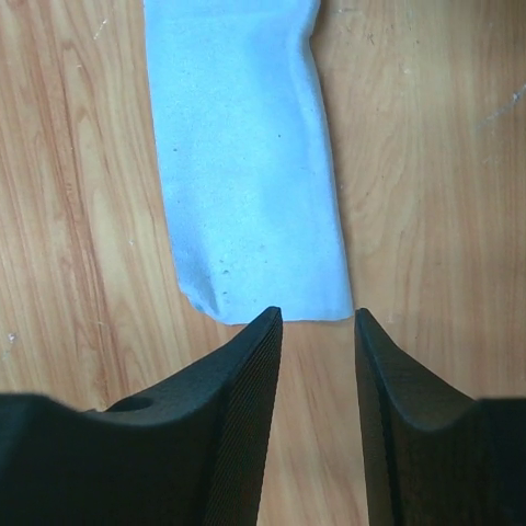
Q1. Give me the fingertip distance to the light blue cloth at (233, 81).
(a) 90 mm
(b) 197 mm
A1. a

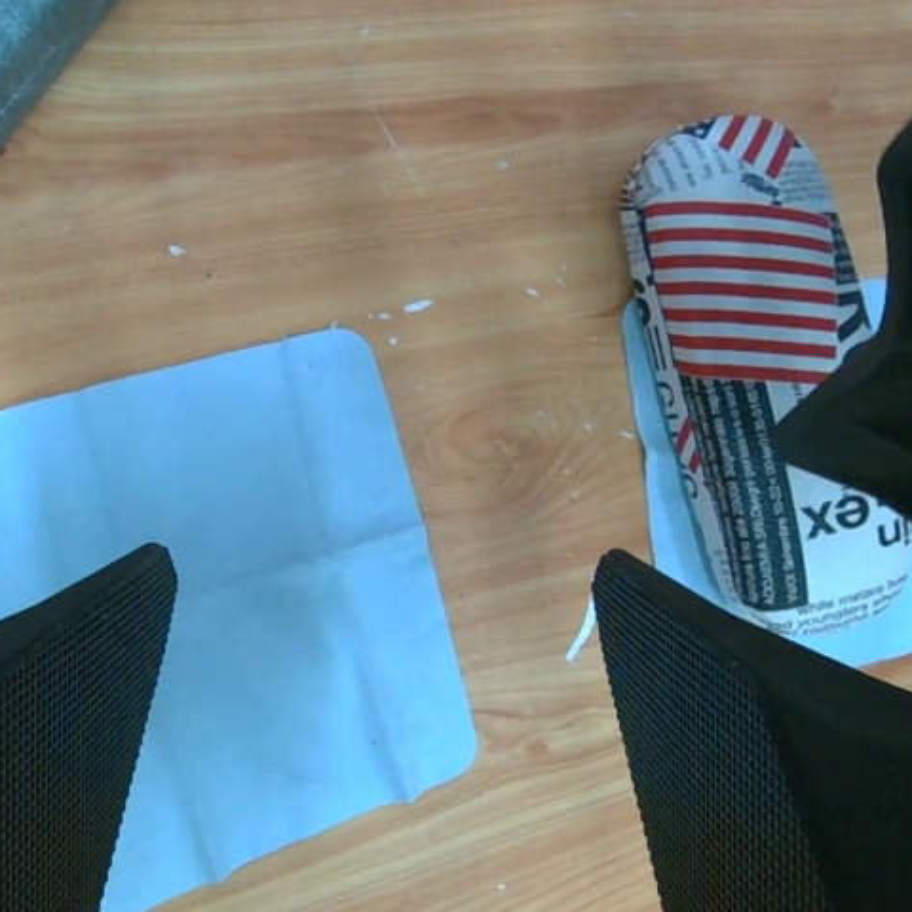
Q2. Give me the fingertip distance to the pale blue cloth at (225, 456).
(a) 152 mm
(b) 50 mm
(c) 87 mm
A2. c

